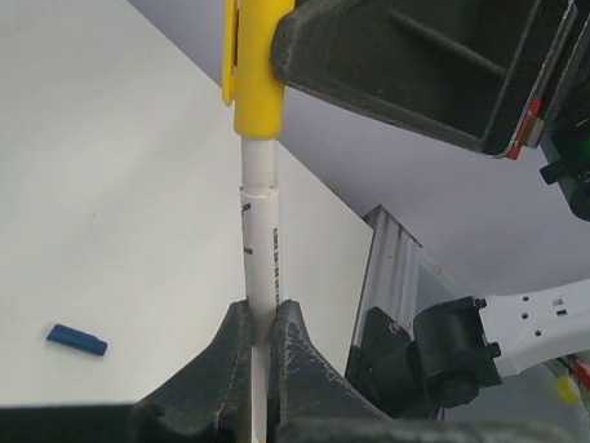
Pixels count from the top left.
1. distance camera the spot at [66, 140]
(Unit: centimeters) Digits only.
45.1
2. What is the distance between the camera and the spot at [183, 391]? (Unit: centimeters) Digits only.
8.2
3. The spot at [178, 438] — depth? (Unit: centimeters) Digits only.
4.1
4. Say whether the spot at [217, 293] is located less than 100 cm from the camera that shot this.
yes
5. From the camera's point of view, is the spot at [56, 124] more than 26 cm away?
yes
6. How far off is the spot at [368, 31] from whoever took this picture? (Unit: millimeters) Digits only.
121
